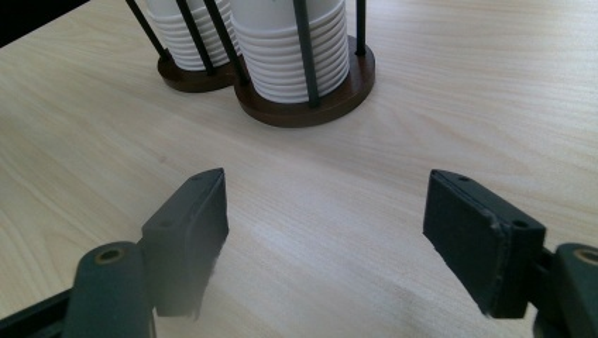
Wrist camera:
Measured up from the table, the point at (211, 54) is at 24 mm.
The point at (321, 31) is 56 mm above the table.
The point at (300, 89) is 24 mm above the table.
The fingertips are 52 mm off the table.
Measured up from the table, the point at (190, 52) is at 29 mm.
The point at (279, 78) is 34 mm above the table.
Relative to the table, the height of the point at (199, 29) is 45 mm.
